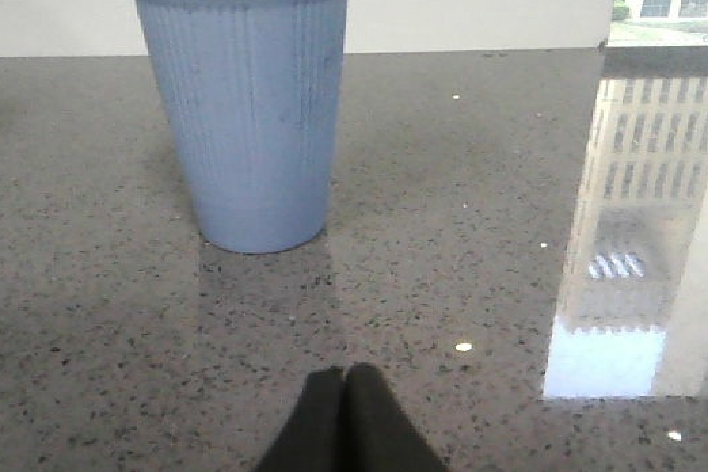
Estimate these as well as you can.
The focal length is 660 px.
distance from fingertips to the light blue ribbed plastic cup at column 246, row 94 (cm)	15
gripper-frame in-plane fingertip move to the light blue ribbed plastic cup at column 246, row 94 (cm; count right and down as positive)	[-3, -4]
